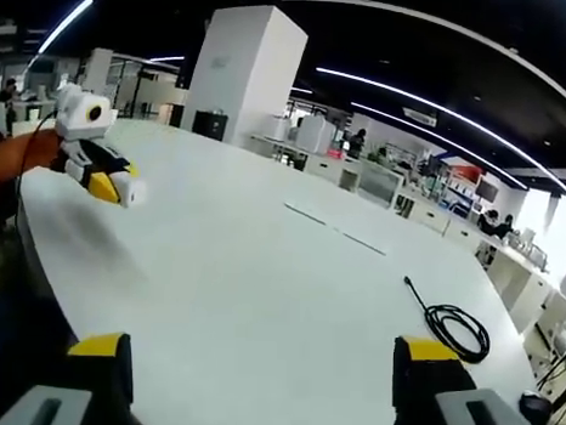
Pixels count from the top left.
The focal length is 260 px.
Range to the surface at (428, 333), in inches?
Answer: approx. 12.7 inches
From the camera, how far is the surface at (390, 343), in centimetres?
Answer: approx. 28.4 centimetres
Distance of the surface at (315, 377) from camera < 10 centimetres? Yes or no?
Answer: no
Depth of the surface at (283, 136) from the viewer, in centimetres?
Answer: approx. 275.9 centimetres
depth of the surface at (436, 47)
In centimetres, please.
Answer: approx. 236.9 centimetres
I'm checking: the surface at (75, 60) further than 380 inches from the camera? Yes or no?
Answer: no
